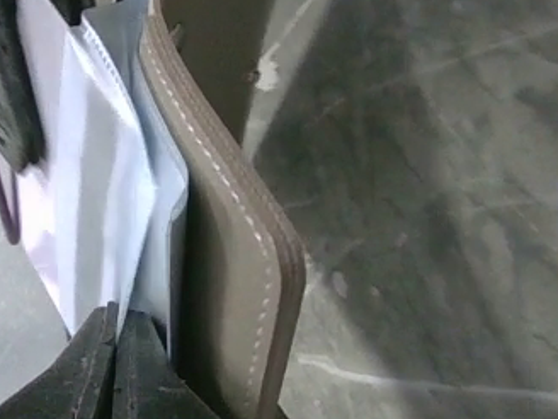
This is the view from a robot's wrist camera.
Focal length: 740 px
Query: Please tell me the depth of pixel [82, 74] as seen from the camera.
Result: ~5.5 in.
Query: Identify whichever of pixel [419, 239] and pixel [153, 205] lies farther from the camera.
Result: Pixel [419, 239].
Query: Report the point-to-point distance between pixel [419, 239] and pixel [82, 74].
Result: ~3.8 in.
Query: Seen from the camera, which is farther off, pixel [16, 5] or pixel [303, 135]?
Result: Pixel [303, 135].
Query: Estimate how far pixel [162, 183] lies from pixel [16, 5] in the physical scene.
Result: ~2.4 in.
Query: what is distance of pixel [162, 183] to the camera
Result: ~4.8 in.
